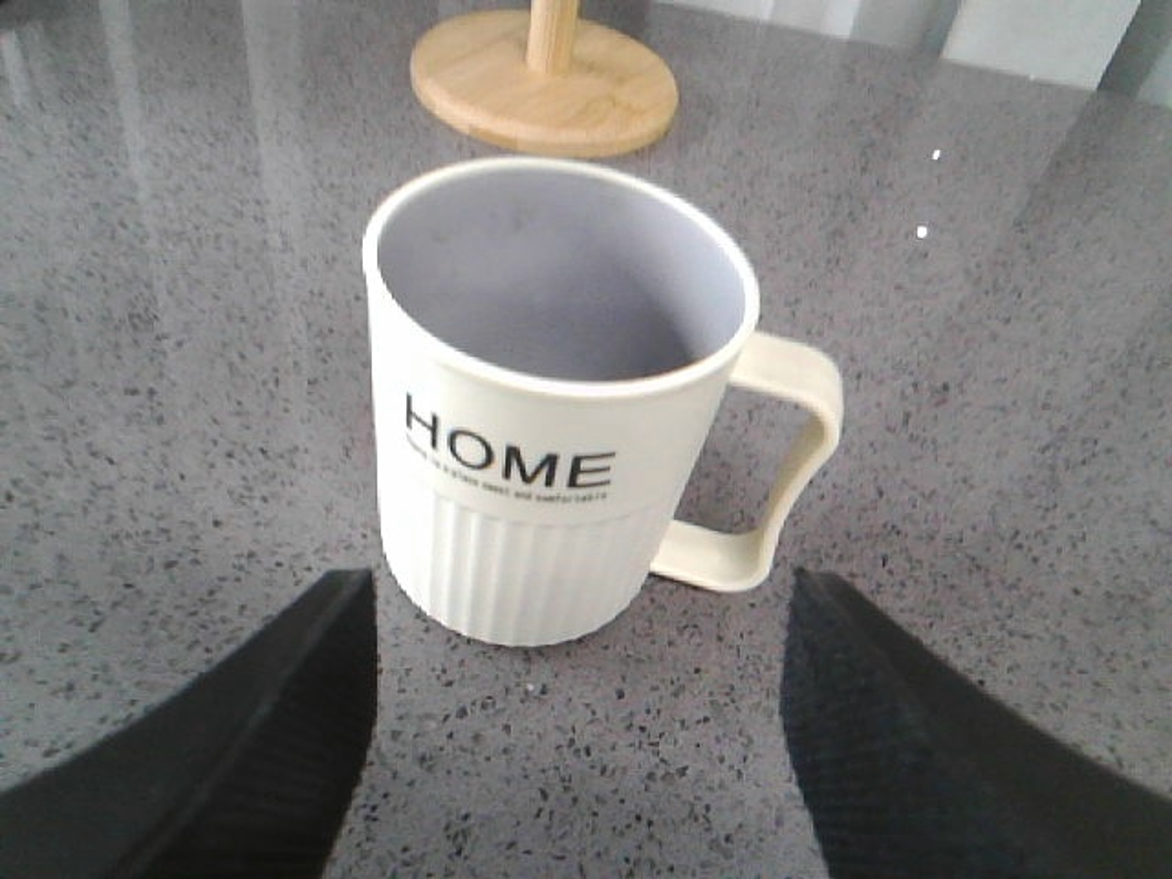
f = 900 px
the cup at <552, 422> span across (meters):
0.10
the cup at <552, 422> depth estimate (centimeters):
17
